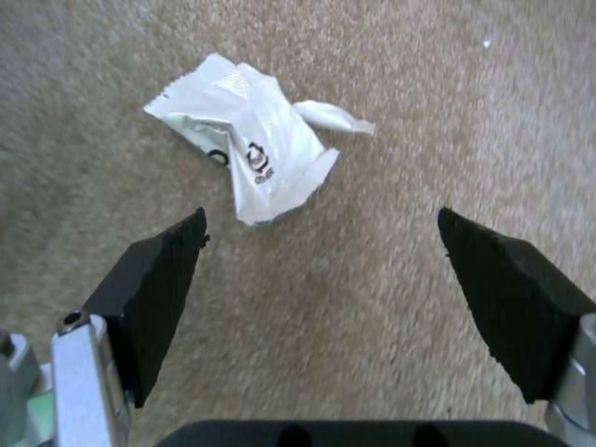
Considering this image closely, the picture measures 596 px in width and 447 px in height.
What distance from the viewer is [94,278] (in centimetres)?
14.3

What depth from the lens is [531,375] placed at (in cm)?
8.3

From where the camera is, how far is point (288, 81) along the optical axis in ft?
0.631

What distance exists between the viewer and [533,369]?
8.3 centimetres
